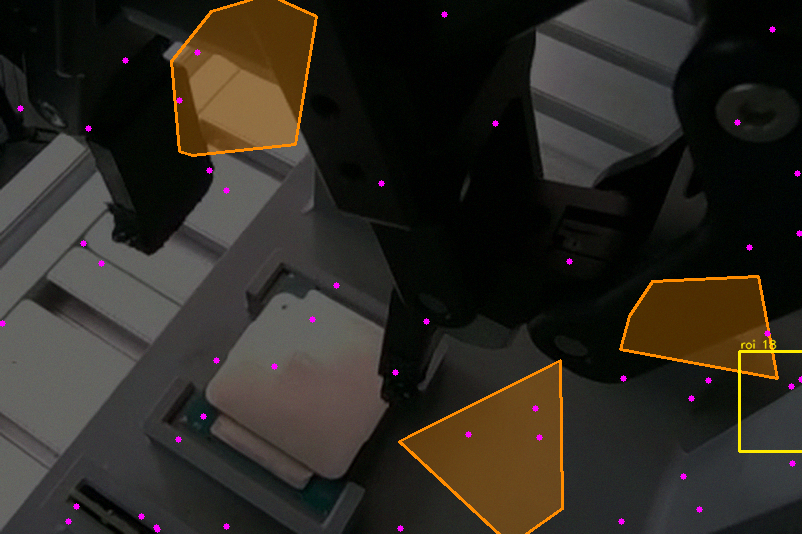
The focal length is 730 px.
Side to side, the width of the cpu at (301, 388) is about 1.7 inches.
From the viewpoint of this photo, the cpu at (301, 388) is 7.5 inches away.
